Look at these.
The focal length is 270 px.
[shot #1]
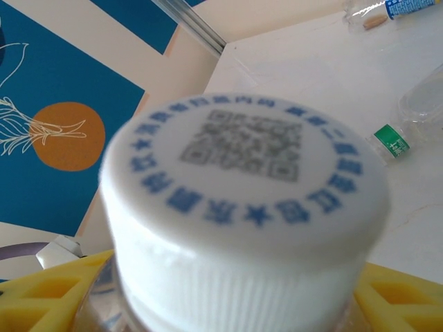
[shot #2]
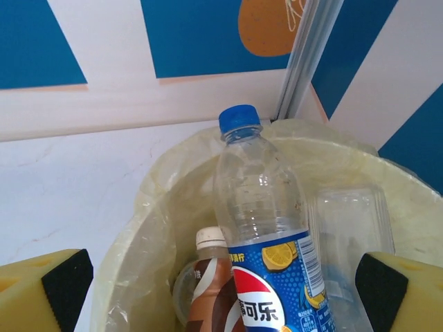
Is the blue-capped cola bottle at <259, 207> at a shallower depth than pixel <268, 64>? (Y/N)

Y

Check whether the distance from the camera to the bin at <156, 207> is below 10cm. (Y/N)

N

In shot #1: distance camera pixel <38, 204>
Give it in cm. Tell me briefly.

Looks like 60.2cm.

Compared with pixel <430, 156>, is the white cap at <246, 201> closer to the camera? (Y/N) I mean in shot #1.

Y

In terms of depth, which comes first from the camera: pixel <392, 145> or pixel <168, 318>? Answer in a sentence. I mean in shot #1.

Pixel <168, 318> sits closer.

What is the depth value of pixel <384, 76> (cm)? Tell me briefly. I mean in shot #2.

Roughly 32.9cm.

